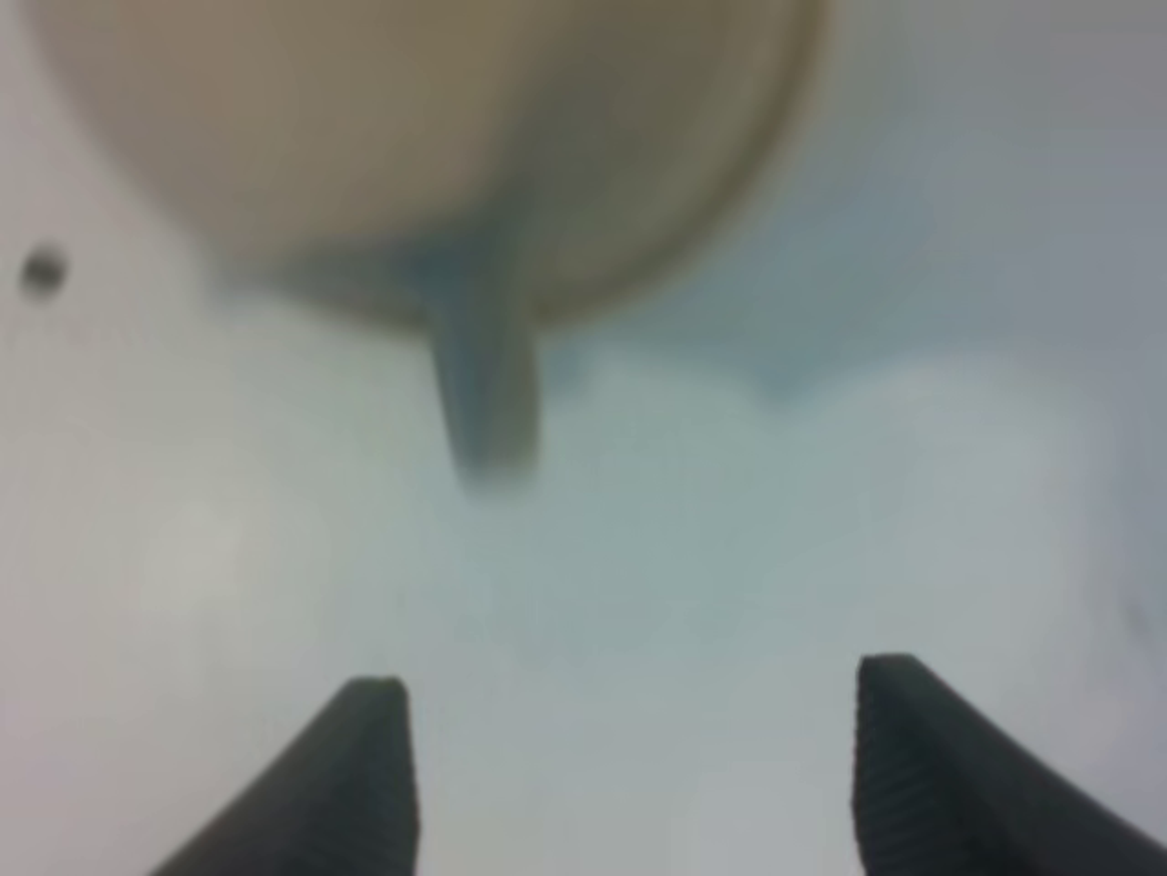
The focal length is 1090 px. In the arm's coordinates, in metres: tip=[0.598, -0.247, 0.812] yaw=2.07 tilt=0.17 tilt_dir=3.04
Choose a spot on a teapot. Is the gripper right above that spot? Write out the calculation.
Teapot: at (422, 128)
Going straight down, the gripper lands at: (566, 520)
Gap right in the image ≈ -0.022 m
Gap up in the image ≈ 0.064 m
Image right, in the arm's axes = (cos(yaw), sin(yaw)) = (cos(2.07), sin(2.07)) = (-0.479, 0.878)
Image up, in the arm's axes = (-sin(yaw), cos(yaw)) = (-0.878, -0.479)
Move = gap right × image right + gap up × image up = -0.022 × (-0.479, 0.878) + 0.064 × (-0.878, -0.479) = (-0.046, -0.050) m
Goal = tip + move = (0.598, -0.247) + (-0.046, -0.050) = (0.552, -0.297) m
Length of the move = √((-0.046)² + (-0.050)²) = 0.068 m
Lined up (within 0.02 m)? 0.068 ≥ 0.02, so no
